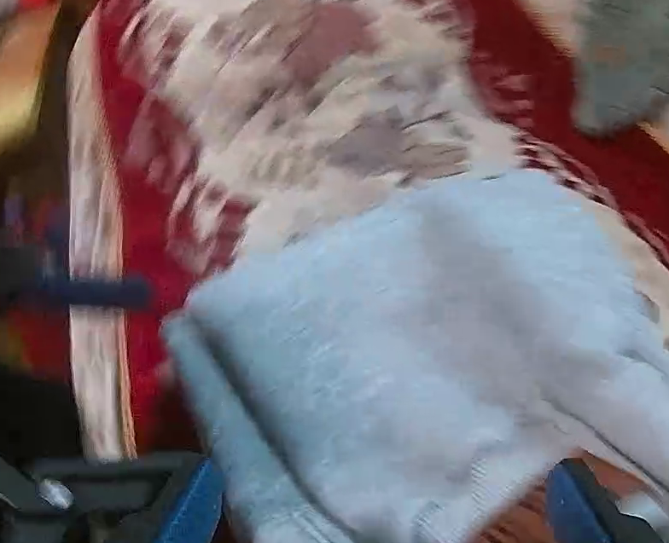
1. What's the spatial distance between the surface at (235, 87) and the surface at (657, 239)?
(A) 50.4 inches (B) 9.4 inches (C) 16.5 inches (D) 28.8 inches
(C) 16.5 inches
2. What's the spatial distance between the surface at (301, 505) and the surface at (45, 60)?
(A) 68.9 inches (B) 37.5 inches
(B) 37.5 inches
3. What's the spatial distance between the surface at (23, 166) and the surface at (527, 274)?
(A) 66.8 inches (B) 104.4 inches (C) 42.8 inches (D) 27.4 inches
(D) 27.4 inches
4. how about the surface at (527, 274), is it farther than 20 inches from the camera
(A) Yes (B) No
(B) No
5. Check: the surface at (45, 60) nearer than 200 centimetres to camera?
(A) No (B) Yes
(B) Yes
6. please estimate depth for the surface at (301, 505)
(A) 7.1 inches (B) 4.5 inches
(A) 7.1 inches
